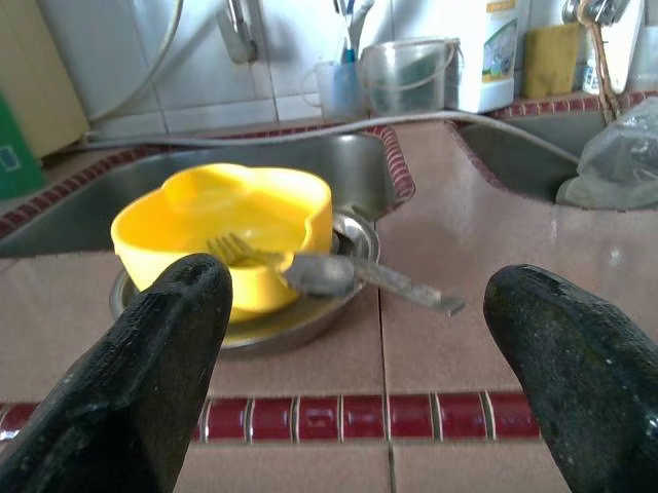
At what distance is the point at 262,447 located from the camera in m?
0.171

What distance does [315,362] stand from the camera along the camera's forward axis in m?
0.195

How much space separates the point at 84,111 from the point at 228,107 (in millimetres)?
234

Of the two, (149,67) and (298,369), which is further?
(149,67)

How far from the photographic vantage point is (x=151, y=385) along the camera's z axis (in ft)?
0.203

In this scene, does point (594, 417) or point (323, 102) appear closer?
point (594, 417)

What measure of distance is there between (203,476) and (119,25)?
651 millimetres

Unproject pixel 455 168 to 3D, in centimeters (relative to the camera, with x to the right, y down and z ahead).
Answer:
(11.4, -7.0, 38.8)

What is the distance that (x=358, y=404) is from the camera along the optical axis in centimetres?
17.3

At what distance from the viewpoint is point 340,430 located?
0.168 metres

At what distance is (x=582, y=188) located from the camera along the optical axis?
52.6 cm

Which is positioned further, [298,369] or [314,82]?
[314,82]

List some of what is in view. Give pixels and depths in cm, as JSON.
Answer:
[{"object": "steel dish", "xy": [309, 313], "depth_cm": 19.0}]

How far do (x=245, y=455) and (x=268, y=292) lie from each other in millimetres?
73

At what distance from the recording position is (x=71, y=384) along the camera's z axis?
58 millimetres

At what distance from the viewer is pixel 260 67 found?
627 mm

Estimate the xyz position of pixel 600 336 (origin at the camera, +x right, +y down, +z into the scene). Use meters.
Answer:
(0.042, 0.015, 0.065)
